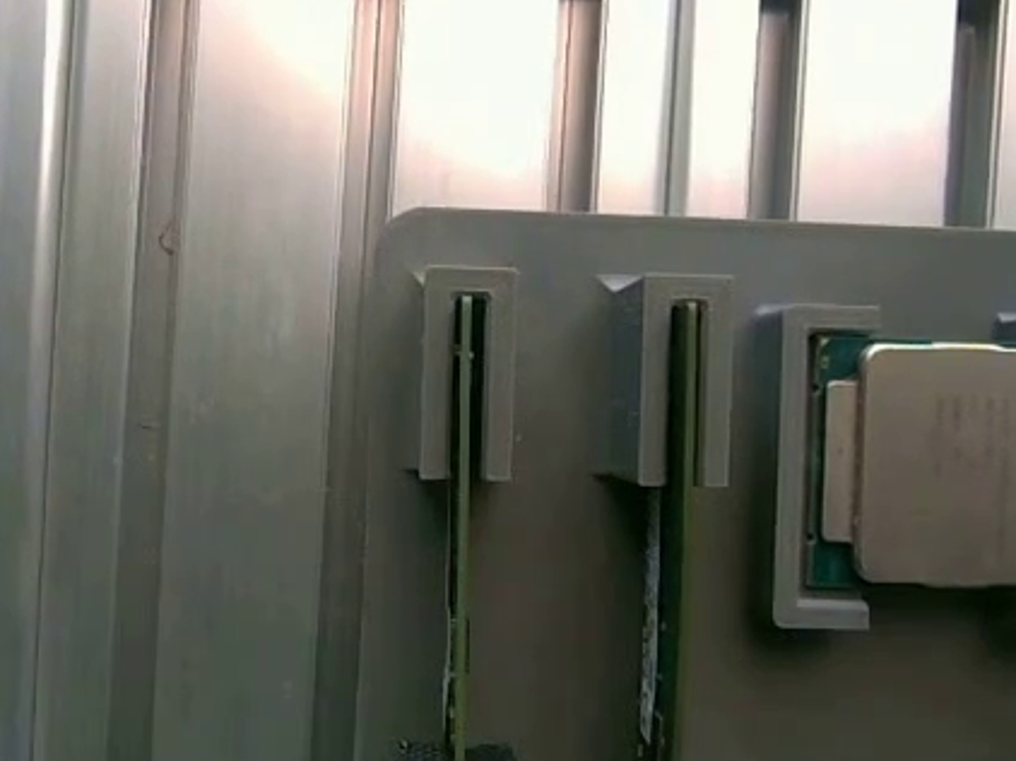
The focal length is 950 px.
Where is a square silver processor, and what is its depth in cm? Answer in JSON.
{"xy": [966, 422], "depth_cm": 16.6}
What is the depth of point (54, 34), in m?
0.18
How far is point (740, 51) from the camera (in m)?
0.19
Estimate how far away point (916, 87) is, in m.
0.19
